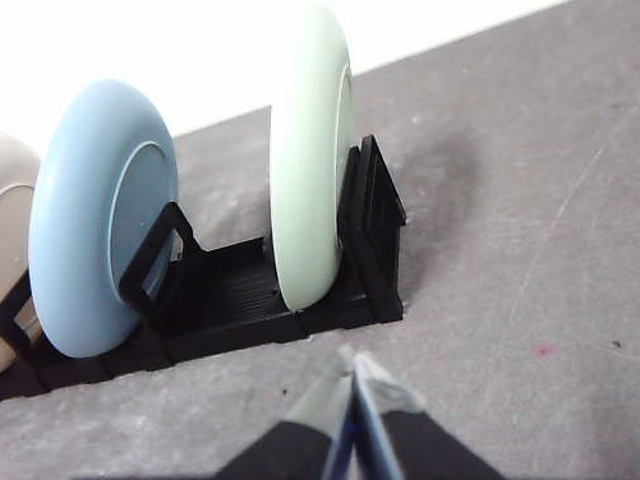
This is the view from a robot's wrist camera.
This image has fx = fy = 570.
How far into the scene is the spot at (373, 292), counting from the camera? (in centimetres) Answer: 36.7
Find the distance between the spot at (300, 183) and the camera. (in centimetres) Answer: 29.4
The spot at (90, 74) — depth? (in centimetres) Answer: 84.7
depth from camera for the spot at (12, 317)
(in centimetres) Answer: 45.8
